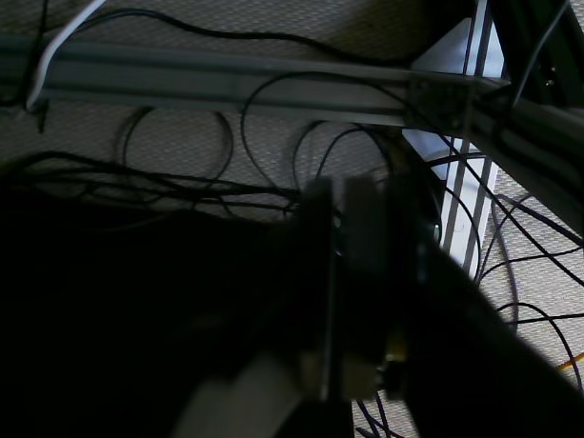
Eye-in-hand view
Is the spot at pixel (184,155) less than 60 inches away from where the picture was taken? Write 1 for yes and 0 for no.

1

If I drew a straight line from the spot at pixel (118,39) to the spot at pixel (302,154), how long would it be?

10.2 inches

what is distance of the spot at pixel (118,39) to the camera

26.1 inches

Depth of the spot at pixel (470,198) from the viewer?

24.9 inches

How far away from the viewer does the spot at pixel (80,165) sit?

27.5 inches

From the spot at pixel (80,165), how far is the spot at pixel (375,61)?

15.6 inches

